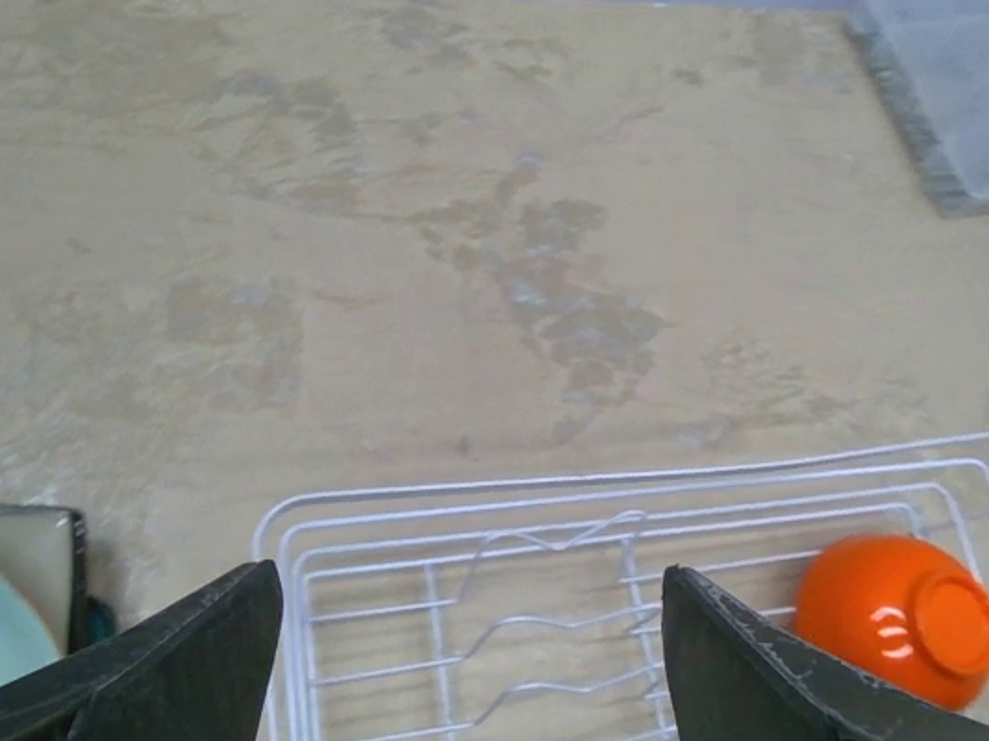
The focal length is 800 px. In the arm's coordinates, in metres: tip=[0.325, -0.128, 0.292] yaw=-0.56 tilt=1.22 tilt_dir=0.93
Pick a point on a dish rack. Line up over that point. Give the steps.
Dish rack: pixel (473, 736)
Spot straight below the gripper: (364, 692)
Error right in the picture ≈ 0.056 m
Error up in the picture ≈ -0.020 m
Picture right, in the arm's axes = (cos(yaw), sin(yaw)) = (cos(-0.56), sin(-0.56)) = (0.847, -0.531)
Picture up, in the arm's axes = (-sin(yaw), cos(yaw)) = (0.531, 0.847)
Move = error right · picture right + error up · picture up = 0.056 · (0.847, -0.531) + (-0.020) · (0.531, 0.847) = (0.037, -0.047) m
Target = tip + move = (0.325, -0.128) + (0.037, -0.047) = (0.362, -0.175) m
Length of the move = √(0.037² + (-0.047)²) = 0.060 m
Lined up before moving (within 0.02 m)? 0.060 ≥ 0.02, so no
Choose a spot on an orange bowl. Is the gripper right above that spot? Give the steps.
Orange bowl: pixel (899, 612)
Spot straight below the gripper: (364, 692)
Error right in the picture ≈ 0.260 m
Error up in the picture ≈ 0.039 m
Picture right, in the arm's axes = (cos(yaw), sin(yaw)) = (cos(-0.56), sin(-0.56)) = (0.847, -0.531)
Picture up, in the arm's axes = (-sin(yaw), cos(yaw)) = (0.531, 0.847)
Move = error right · picture right + error up · picture up = 0.260 · (0.847, -0.531) + 0.039 · (0.531, 0.847) = (0.241, -0.105) m
Target = tip + move = (0.325, -0.128) + (0.241, -0.105) = (0.566, -0.233) m
Length of the move = √(0.241² + (-0.105)²) = 0.263 m
Lined up (within 0.02 m)? 0.263 ≥ 0.02, so no
